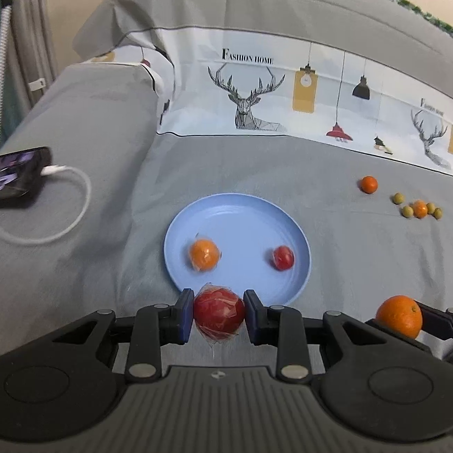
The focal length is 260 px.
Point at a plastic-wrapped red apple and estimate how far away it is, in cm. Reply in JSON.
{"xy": [219, 315], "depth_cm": 12.3}
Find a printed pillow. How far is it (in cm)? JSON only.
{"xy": [262, 91], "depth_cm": 57.7}
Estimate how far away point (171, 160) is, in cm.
48.3
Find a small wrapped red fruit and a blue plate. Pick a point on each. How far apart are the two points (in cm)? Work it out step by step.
Small wrapped red fruit: at (283, 258), depth ≈ 33.9 cm
Blue plate: at (245, 216), depth ≈ 39.4 cm
Offset in the image plane ≈ 7.5 cm
Depth offset = 39.4 - 33.9 = 5.5 cm
Total distance = √(offset in the image plane² + depth offset²) = √(7.5² + 5.5²) = 9.3 cm
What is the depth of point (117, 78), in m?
0.35
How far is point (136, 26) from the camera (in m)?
0.47
